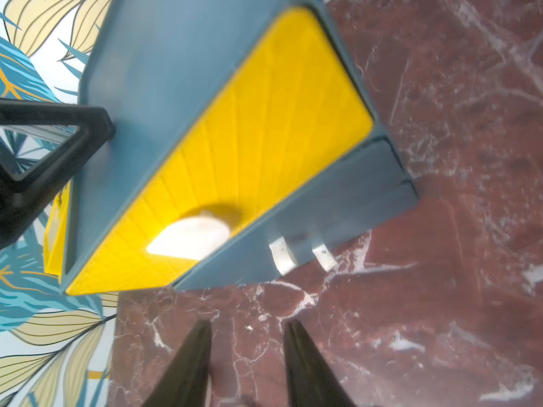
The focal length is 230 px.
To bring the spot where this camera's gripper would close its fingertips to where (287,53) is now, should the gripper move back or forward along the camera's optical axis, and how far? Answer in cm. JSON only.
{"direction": "back", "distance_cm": 3.5}

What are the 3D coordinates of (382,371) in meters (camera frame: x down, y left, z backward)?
(0.143, -0.099, -0.225)

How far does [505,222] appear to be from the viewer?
198 millimetres

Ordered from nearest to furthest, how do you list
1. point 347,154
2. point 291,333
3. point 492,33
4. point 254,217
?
point 291,333
point 347,154
point 254,217
point 492,33

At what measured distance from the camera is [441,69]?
239mm

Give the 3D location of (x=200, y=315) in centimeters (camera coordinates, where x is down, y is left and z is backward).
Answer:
(17.6, 12.3, -37.7)

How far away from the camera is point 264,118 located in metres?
0.076

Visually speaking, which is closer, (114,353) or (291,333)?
(291,333)

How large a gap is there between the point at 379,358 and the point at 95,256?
24.8 cm

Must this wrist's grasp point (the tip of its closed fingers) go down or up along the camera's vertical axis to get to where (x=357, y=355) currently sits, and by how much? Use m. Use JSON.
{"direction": "down", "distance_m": 0.090}

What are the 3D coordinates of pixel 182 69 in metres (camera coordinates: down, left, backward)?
(-0.050, 0.036, -0.087)

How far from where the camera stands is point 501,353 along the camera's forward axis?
188 millimetres

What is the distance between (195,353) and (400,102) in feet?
0.920

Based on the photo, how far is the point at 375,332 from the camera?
0.764 feet

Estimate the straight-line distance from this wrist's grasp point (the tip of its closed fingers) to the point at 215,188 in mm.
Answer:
57

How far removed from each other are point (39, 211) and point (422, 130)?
0.305 metres

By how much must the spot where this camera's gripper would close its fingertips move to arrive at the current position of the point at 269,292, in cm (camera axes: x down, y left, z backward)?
(6.1, -0.6, -21.2)

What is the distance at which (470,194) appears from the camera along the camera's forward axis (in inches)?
8.32

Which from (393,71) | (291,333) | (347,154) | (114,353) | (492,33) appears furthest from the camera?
(114,353)

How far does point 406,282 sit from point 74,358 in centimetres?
74.8

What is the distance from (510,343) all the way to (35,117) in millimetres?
325

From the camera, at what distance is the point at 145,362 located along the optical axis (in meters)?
0.450

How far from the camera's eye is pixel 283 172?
10.7 centimetres

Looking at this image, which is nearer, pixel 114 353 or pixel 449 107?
pixel 449 107

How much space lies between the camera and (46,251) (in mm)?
413

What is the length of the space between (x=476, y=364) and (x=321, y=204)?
0.568 ft

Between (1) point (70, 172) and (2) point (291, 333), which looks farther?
(1) point (70, 172)
